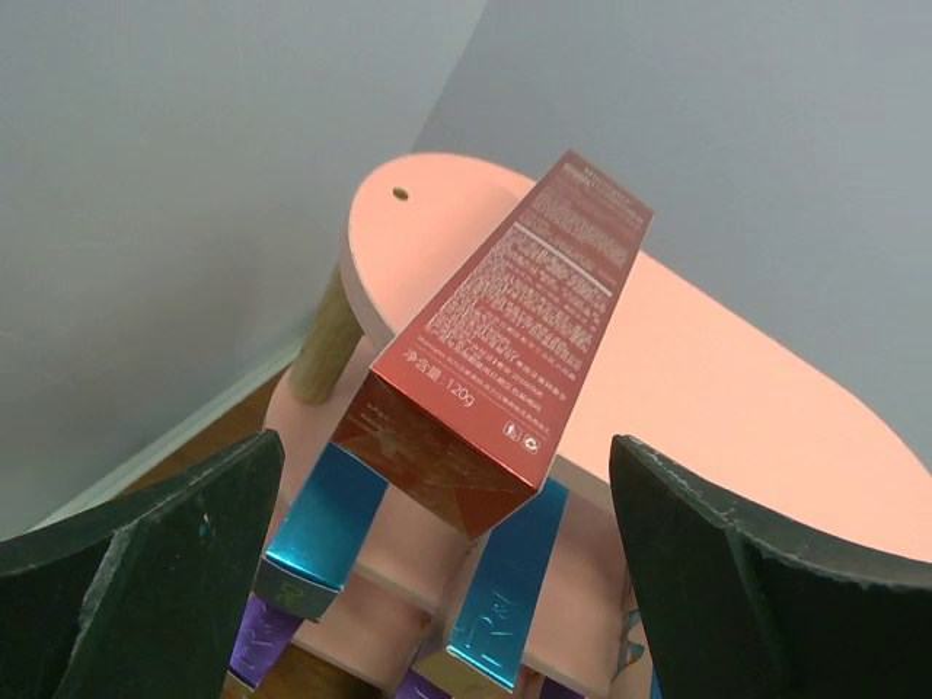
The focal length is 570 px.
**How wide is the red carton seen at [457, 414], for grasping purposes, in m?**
Looks like 0.053 meters.

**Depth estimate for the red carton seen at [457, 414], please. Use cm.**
Depth: 15.2 centimeters.

